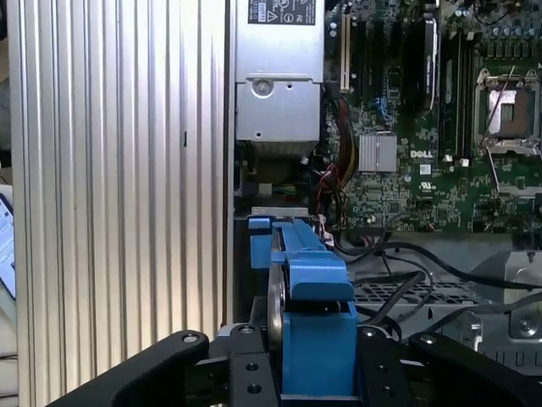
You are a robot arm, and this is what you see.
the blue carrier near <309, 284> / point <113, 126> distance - 38.8 centimeters
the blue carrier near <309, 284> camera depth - 10.5 centimeters
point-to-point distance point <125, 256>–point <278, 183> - 21.0 centimeters
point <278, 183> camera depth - 39.4 centimeters
